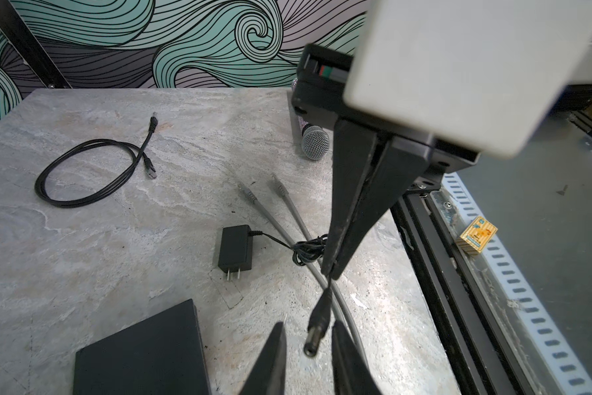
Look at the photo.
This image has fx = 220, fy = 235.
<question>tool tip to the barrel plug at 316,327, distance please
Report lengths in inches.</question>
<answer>0.4 in.</answer>
